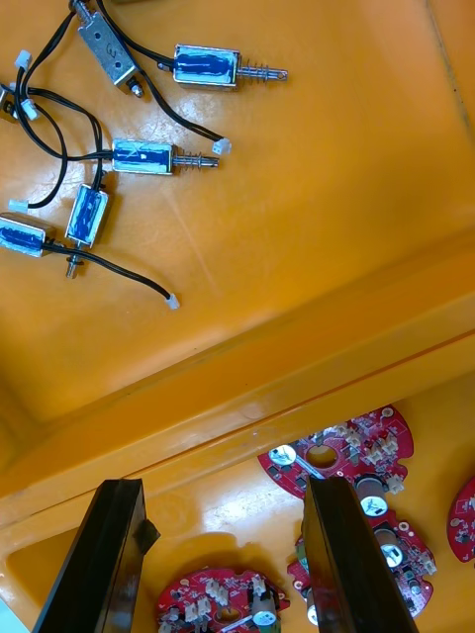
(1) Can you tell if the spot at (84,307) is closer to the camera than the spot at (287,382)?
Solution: no
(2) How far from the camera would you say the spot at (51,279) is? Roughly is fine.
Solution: 23 centimetres
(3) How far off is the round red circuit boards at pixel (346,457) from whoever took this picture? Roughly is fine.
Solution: 23 centimetres
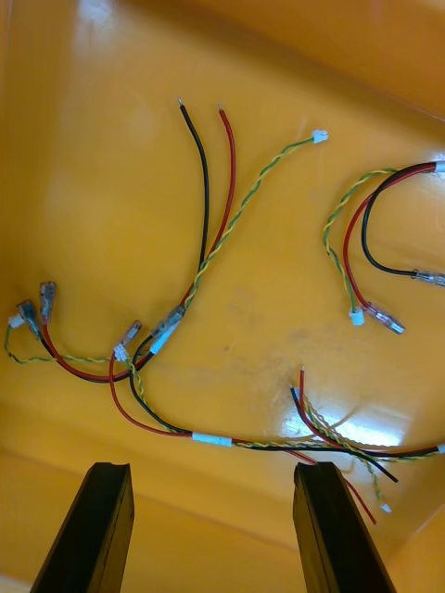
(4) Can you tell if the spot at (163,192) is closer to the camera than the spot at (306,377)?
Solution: yes
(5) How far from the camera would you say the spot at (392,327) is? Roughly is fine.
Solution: 17 centimetres
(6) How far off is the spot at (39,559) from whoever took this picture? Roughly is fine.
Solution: 20 centimetres
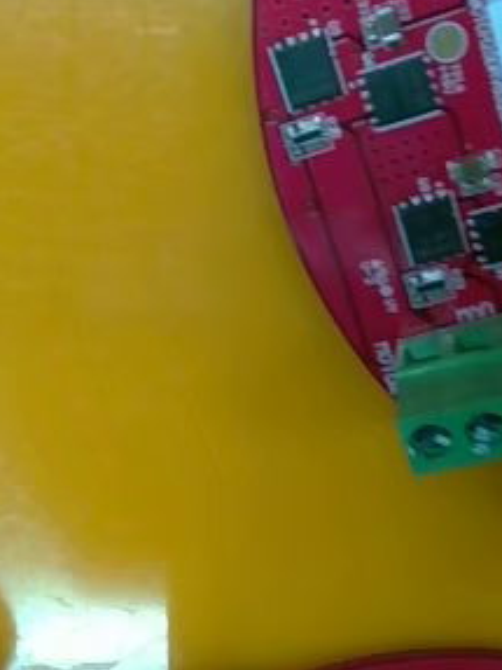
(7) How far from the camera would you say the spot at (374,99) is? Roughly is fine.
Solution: 9 centimetres
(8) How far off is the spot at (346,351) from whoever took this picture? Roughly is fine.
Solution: 10 centimetres
